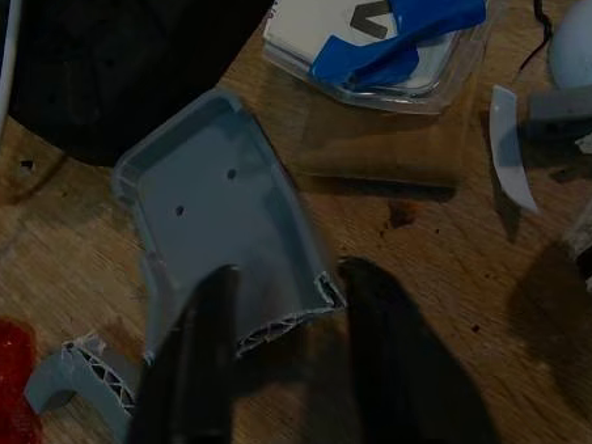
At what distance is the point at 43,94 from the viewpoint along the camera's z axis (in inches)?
6.09

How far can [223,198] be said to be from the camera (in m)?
0.146

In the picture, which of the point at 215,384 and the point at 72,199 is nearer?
the point at 215,384

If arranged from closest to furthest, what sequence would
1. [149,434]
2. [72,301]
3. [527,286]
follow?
1. [149,434]
2. [527,286]
3. [72,301]

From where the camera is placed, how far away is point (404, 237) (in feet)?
0.455

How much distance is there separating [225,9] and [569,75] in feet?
0.320

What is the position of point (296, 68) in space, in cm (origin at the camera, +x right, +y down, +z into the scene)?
(0.0, -4.0, 13.6)

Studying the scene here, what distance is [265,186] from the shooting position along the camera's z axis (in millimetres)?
141

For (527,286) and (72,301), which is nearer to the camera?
(527,286)

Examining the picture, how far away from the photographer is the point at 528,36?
0.145 m

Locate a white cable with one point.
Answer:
(4,91)

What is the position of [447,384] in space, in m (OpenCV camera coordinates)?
(0.021, 0.023, 0.078)

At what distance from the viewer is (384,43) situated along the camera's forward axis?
0.434 feet

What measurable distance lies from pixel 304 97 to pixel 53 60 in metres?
0.078

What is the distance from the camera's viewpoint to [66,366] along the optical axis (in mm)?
142

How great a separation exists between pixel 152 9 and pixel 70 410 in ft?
0.399

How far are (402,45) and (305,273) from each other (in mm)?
61

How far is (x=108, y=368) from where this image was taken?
13.6cm
